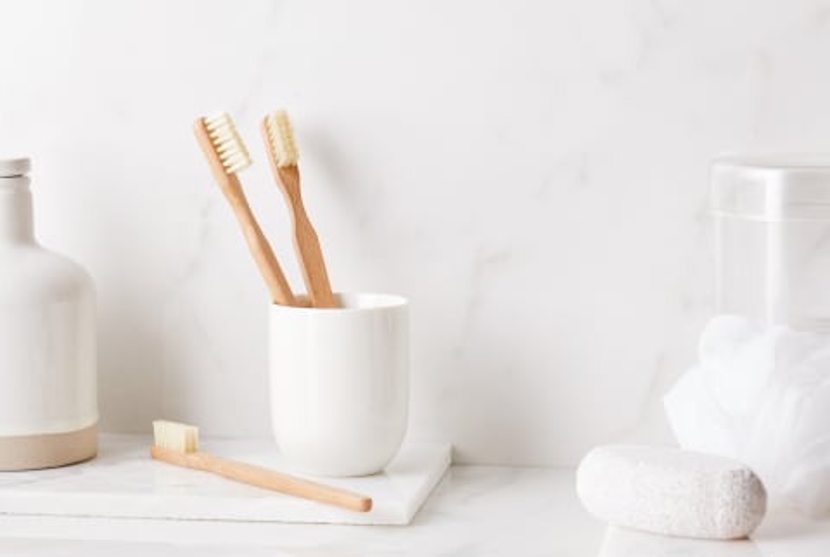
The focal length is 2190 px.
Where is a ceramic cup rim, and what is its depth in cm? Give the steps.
Pixel: (350, 303)
Endpoints: (272, 308), (407, 300)
Span in pixels = sqrt((407 - 272)**2 + (308 - 300)**2) = 135 px
Actual span ~ 7.3 cm
Distance = focal length * actual span / span in pixels = 2190 * 7.3 / 135 = 118.4 cm
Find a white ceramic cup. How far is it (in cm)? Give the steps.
Pixel: (341, 383)
Endpoints: (331, 474), (350, 294)
Span in pixels = sqrt((350 - 331)**2 + (474 - 294)**2) = 181 px
Actual span ~ 9.3 cm
Distance = focal length * actual span / span in pixels = 2190 * 9.3 / 181 = 112.5 cm
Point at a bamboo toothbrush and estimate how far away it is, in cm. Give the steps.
Pixel: (249, 474)
Endpoints: (153, 436), (370, 509)
Span in pixels = sqrt((370 - 153)**2 + (509 - 436)**2) = 229 px
Actual span ~ 12.3 cm
Distance = focal length * actual span / span in pixels = 2190 * 12.3 / 229 = 117.6 cm
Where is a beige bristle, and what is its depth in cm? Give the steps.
Pixel: (227, 142)
Endpoints: (213, 115), (241, 168)
Span in pixels = sqrt((241 - 213)**2 + (168 - 115)**2) = 60 px
Actual span ~ 3.3 cm
Distance = focal length * actual span / span in pixels = 2190 * 3.3 / 60 = 120.5 cm
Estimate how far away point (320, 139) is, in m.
1.21
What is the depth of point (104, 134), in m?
1.24
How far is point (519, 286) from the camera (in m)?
1.21
